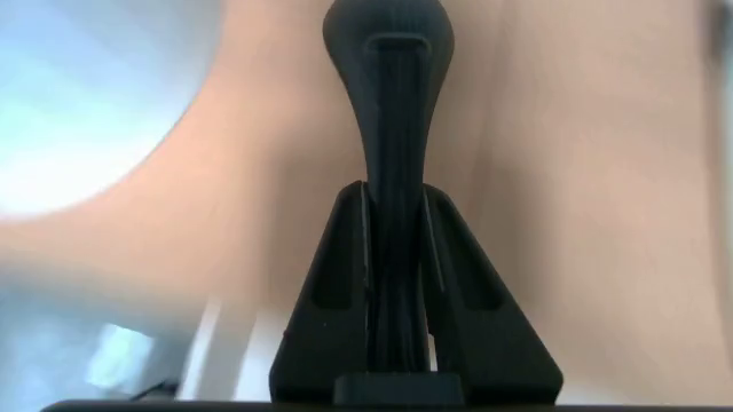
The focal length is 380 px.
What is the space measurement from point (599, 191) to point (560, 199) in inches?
0.67

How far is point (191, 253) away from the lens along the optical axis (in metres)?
0.16

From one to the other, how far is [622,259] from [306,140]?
0.14 meters

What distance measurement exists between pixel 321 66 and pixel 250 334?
125 millimetres

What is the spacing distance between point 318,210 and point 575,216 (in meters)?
0.11

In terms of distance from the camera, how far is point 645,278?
15.3cm

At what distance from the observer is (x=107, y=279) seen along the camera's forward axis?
166 mm

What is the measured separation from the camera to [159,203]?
6.64 inches

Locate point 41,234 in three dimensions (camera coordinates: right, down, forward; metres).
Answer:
(-0.148, 0.013, 0.170)

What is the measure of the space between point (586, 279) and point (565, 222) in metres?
0.03

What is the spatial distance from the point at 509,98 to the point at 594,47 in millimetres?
49

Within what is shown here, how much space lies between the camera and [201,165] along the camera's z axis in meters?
0.17

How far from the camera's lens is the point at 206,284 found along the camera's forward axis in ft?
0.53

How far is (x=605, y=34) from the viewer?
175 millimetres

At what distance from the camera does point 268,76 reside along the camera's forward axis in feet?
0.58

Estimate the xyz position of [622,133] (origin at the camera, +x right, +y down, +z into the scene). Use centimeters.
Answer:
(11.3, -3.2, 16.5)

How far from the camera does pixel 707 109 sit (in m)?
0.16

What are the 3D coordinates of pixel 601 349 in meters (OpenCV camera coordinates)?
(0.095, 0.059, 0.150)
